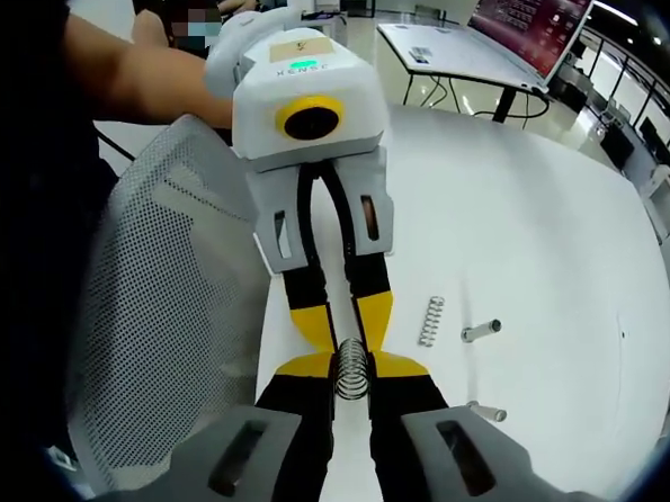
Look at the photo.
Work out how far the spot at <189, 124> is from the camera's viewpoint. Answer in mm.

It's about 170mm away.

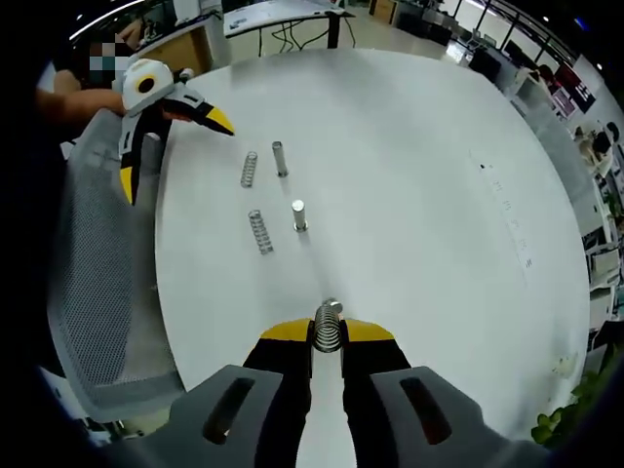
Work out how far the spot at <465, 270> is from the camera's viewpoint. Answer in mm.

It's about 229mm away.

